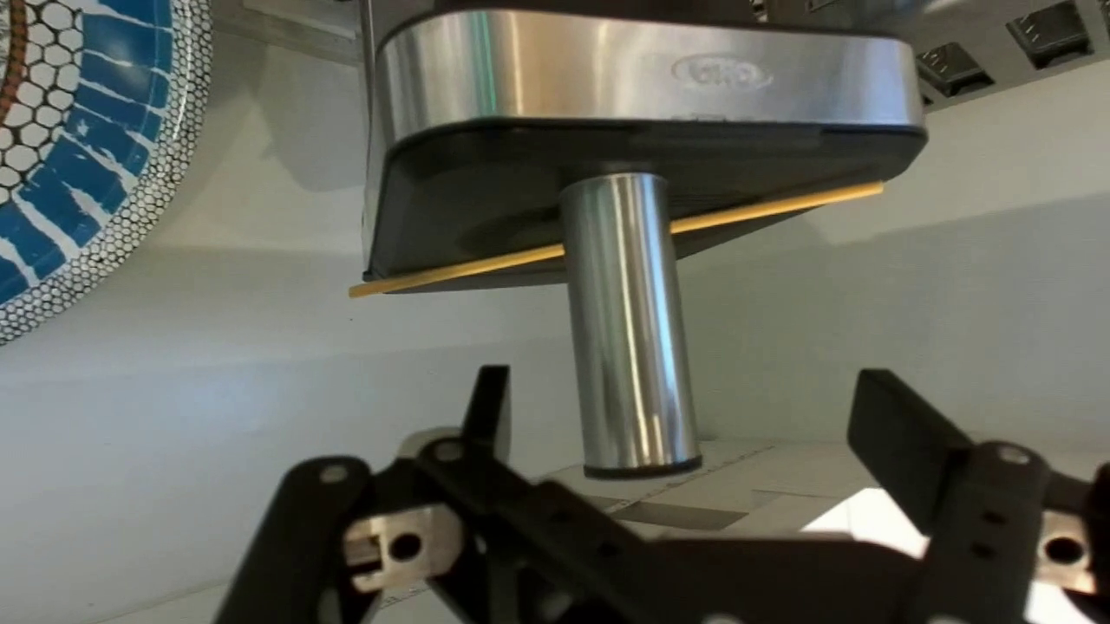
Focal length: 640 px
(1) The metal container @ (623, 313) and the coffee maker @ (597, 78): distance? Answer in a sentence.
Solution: The distance of the metal container from the coffee maker is about 5.9 centimeters.
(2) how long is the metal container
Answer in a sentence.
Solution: At full length, the metal container measures close to 8.0 centimeters.
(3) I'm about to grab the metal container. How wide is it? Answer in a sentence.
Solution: Edge to edge, the metal container spans 3.0 centimeters.
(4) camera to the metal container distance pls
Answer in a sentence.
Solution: From the lens, the metal container is about 16.8 centimeters away.
